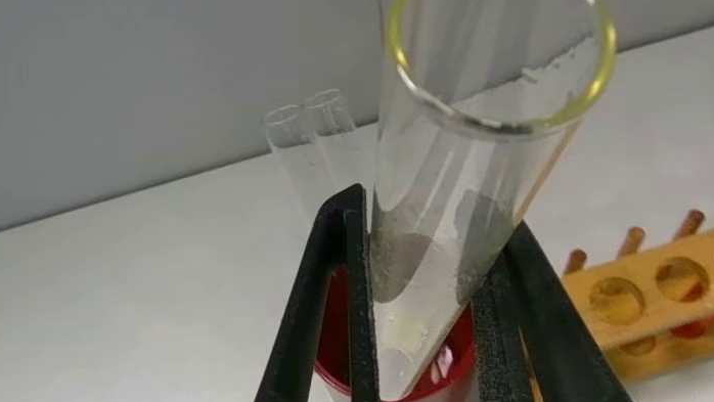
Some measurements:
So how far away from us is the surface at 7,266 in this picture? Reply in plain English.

From where the picture was taken, the surface at 7,266 is about 0.435 metres away.

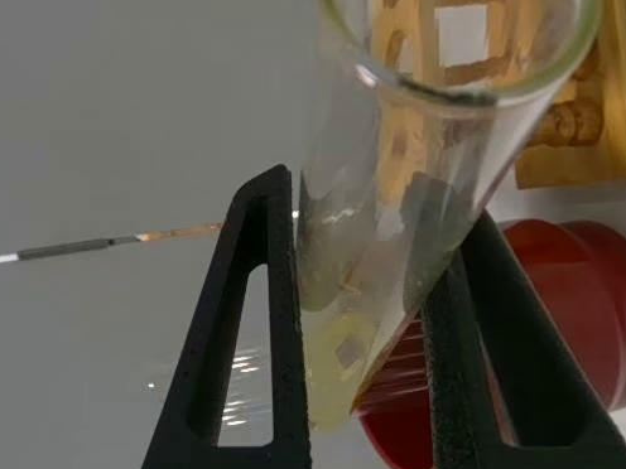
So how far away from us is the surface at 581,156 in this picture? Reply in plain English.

From where the picture was taken, the surface at 581,156 is about 0.285 metres away.

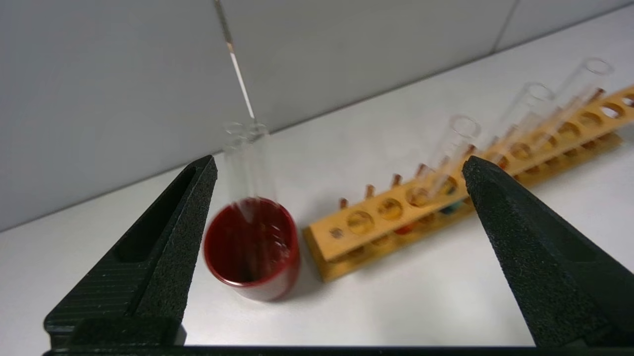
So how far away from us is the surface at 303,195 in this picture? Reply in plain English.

From where the picture was taken, the surface at 303,195 is about 0.396 metres away.

